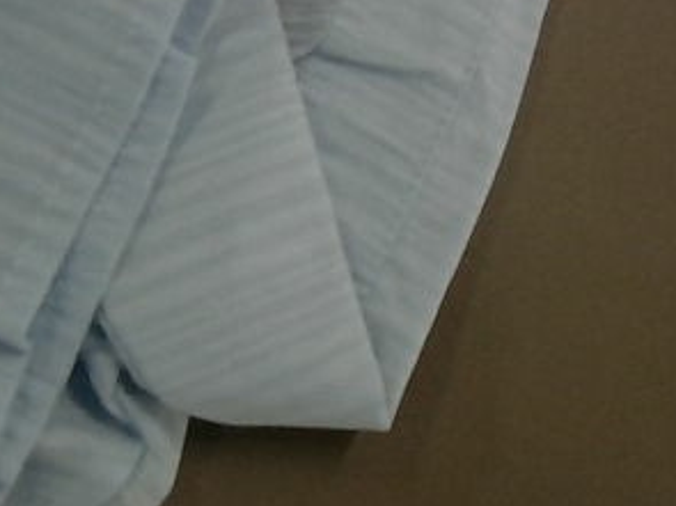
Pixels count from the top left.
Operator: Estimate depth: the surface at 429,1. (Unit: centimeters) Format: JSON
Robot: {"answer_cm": 20.5}
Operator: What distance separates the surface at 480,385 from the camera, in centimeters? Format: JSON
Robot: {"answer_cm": 20.8}
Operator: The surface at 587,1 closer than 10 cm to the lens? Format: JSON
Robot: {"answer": false}
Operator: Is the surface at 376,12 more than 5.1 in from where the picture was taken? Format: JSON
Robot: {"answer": true}
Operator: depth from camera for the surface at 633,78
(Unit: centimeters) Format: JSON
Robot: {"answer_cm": 22.1}
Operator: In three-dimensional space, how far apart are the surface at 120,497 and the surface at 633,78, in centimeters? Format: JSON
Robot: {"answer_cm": 13.2}
